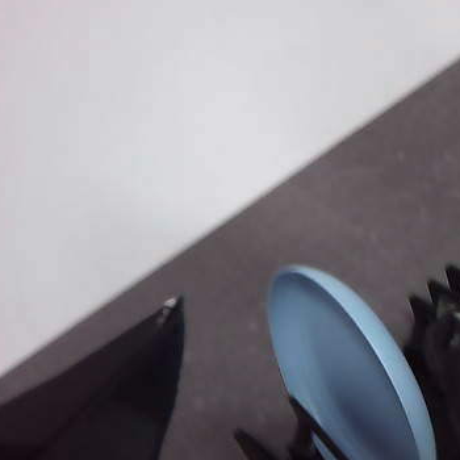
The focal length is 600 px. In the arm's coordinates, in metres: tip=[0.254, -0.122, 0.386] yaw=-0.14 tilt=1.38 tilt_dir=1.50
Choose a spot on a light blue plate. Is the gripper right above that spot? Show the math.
Light blue plate: at (359, 388)
Going straight down, the gripper lands: below the image
Offset right in the image ≈ -0.065 m
Offset up in the image ≈ 0.218 m
Image right, in the arm's axes = (cos(yaw), sin(yaw)) = (cos(-0.14), sin(-0.14)) = (0.990, -0.140)
Image up, in the arm's axes = (-sin(yaw), cos(yaw)) = (0.140, 0.990)
Move = offset right × image right + offset up × image up = -0.065 × (0.990, -0.140) + 0.218 × (0.140, 0.990) = (-0.034, 0.225) m
Target = tip + move = (0.254, -0.122) + (-0.034, 0.225) = (0.220, 0.103) m
Length of the move = √((-0.034)² + 0.225²) = 0.228 m
Lined up (within 0.02 m)? 0.228 ≥ 0.02, so no
